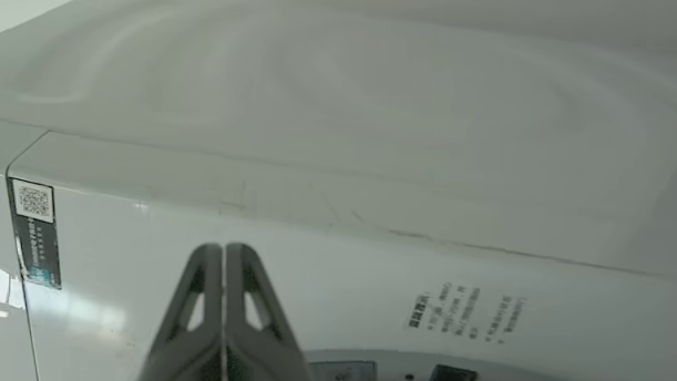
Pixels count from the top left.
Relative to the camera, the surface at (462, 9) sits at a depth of 31.6 in.
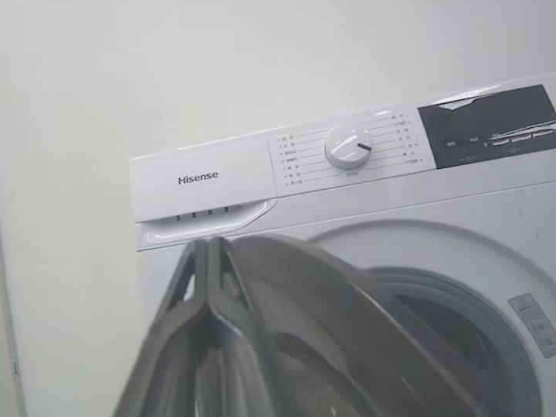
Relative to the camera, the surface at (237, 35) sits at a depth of 45.8 in.
